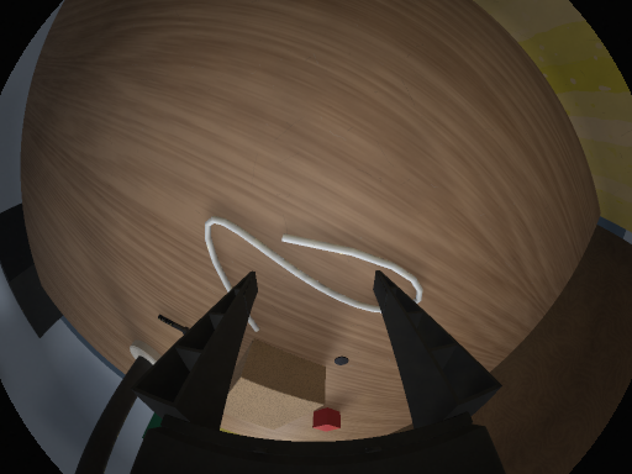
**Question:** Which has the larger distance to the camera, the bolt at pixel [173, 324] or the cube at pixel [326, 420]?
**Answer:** The cube

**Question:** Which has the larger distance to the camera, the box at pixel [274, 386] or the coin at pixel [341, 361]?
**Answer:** The coin

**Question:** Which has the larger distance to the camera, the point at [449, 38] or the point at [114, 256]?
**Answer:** The point at [114, 256]

